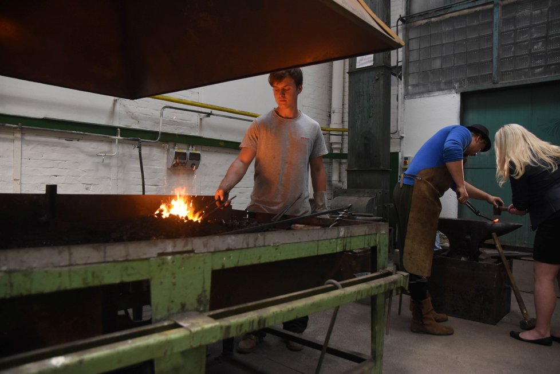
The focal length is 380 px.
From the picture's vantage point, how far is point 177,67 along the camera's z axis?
2.51m

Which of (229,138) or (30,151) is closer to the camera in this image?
(30,151)

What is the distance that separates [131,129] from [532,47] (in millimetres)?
5778

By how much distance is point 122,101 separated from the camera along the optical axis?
468 cm

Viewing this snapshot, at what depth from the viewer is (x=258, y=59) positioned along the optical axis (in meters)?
2.23

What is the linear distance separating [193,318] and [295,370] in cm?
143

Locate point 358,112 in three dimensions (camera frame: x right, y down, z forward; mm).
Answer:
(1052, -991, 5121)

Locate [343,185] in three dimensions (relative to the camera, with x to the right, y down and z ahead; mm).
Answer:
(1226, -27, 7355)

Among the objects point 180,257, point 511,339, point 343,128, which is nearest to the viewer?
point 180,257

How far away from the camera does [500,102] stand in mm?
6047

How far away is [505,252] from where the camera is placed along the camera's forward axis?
354 cm

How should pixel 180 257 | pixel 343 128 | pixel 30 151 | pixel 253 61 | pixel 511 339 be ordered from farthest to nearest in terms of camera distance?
1. pixel 343 128
2. pixel 30 151
3. pixel 511 339
4. pixel 253 61
5. pixel 180 257

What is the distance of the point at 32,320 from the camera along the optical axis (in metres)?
1.09

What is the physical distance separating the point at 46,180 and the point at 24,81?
1035mm

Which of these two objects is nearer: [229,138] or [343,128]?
[229,138]

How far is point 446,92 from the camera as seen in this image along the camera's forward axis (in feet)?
20.9

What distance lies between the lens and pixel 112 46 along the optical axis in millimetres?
2475

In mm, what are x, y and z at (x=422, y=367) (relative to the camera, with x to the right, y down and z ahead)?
(884, 1115, 2371)

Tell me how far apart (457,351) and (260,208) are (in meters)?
1.66

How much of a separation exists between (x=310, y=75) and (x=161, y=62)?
193 inches

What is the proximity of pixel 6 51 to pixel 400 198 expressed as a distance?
2845mm

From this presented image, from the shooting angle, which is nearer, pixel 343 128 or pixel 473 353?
pixel 473 353

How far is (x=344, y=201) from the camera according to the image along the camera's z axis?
4828mm
